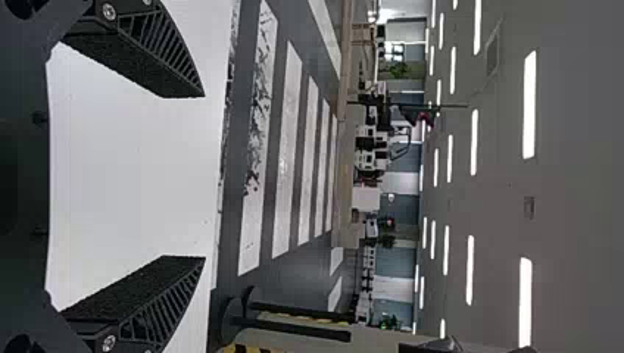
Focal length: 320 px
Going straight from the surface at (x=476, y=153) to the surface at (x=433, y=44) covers 272.1 in.
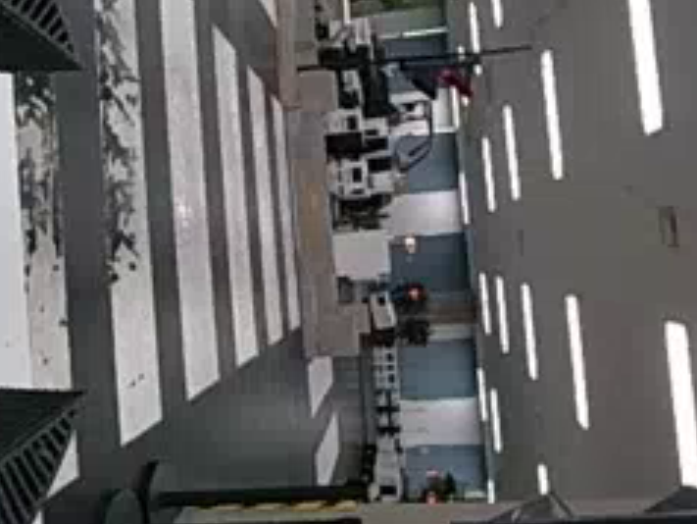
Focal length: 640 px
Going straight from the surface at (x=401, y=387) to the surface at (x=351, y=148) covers 284.5 in.
